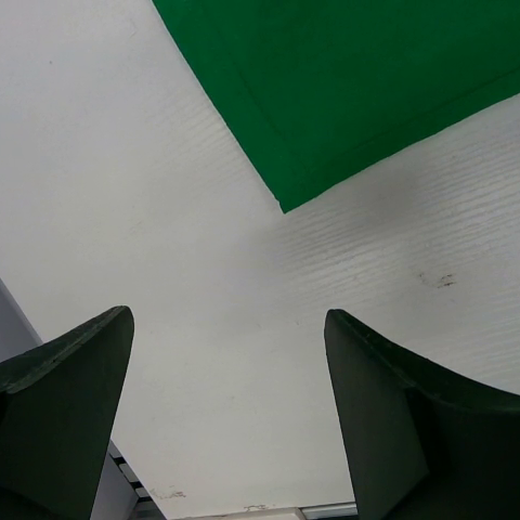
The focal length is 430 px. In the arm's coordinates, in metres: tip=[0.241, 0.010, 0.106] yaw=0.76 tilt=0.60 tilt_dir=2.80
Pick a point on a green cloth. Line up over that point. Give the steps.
Green cloth: at (324, 87)
Where the gripper would land: (285, 242)
Gap right in the image: about 0.018 m
Gap up in the image: about 0.078 m
Image right, in the arm's axes = (cos(yaw), sin(yaw)) = (cos(0.76), sin(0.76)) = (0.725, 0.689)
Image up, in the arm's axes = (-sin(yaw), cos(yaw)) = (-0.689, 0.725)
Move = gap right * image right + gap up * image up = 0.018 * (0.725, 0.689) + 0.078 * (-0.689, 0.725) = (-0.041, 0.069) m
Goal = tip + move = (0.241, 0.010) + (-0.041, 0.069) = (0.200, 0.079) m
Length of the move = sqrt((-0.041)^2 + 0.069^2) = 0.080 m
Lined up to begin with (within 0.02 m)? 0.080 >= 0.02, so no
